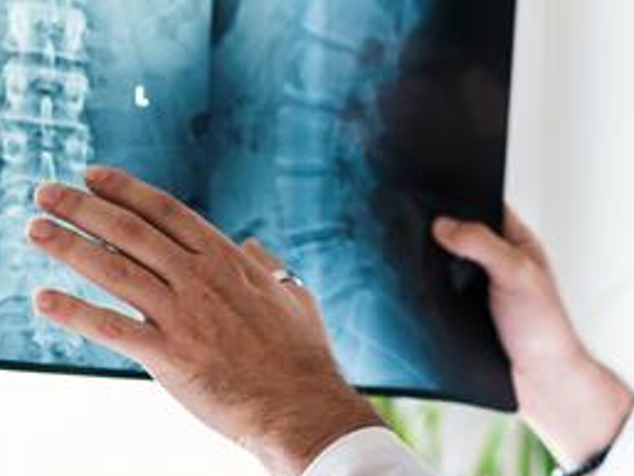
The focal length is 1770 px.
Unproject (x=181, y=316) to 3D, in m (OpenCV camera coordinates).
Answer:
(-0.10, 0.06, 1.24)

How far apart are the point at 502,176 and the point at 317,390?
0.37 m

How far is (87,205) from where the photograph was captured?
1.23 metres

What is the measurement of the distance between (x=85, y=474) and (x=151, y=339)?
3.41ft

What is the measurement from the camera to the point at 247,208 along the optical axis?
1402 mm

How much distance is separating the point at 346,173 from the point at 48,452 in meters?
0.89

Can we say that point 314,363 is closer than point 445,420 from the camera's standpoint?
Yes

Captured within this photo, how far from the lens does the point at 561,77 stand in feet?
8.45

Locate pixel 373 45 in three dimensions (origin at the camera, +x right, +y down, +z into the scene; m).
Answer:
(0.05, -0.16, 1.48)

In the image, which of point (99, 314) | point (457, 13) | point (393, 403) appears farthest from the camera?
point (393, 403)

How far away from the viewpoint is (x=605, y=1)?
2.50 metres

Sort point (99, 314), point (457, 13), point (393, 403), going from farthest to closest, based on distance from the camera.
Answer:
point (393, 403) → point (457, 13) → point (99, 314)

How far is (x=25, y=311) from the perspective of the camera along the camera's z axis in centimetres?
129

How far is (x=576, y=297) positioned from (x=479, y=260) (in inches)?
42.0

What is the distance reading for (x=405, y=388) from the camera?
1492mm

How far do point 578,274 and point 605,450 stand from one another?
0.96 m

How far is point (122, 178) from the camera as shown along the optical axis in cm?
126

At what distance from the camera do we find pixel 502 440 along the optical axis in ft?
8.04

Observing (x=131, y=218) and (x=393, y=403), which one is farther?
(x=393, y=403)

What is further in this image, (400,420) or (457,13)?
(400,420)

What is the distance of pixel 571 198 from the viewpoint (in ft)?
8.43

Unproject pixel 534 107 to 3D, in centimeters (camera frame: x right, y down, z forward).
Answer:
(31, -19, 259)

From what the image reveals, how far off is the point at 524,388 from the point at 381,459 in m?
0.42
